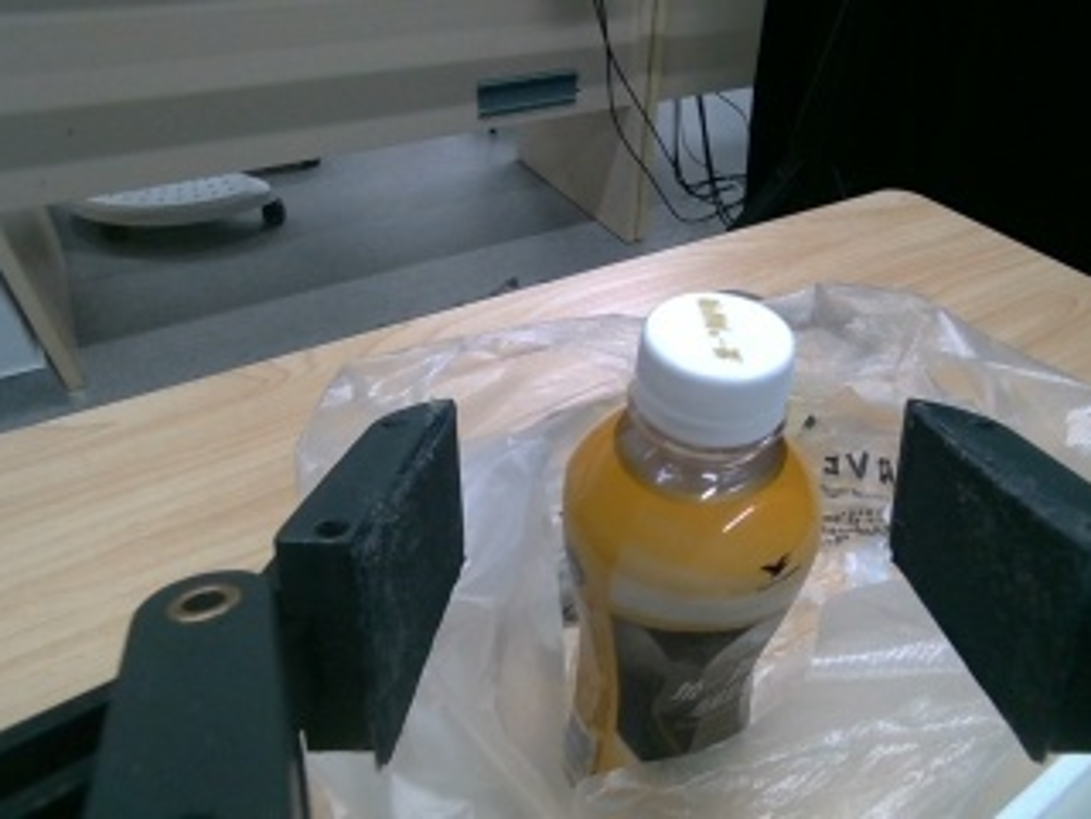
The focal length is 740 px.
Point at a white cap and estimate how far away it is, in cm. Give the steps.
Position in the image: (717, 346)
Edge pixels: (638, 355), (788, 385)
Span in the image = √((788 − 638)² + (385 − 355)²) = 153 px
True span ≈ 2.8 cm
Depth = focal length × true span ÷ span in the image = 740 × 2.8 ÷ 153 = 13.5 cm
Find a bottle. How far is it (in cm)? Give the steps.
Position in the image: (693, 506)
Edge pixels: (567, 538), (816, 534)
Span in the image = √((816 − 567)² + (538 − 534)²) = 249 px
True span ≈ 5.2 cm
Depth = focal length × true span ÷ span in the image = 740 × 5.2 ÷ 249 = 15.5 cm
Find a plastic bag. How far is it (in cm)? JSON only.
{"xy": [877, 738], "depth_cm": 15.5}
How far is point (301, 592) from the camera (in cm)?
6.8
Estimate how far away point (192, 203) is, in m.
1.593
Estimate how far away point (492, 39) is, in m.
1.332
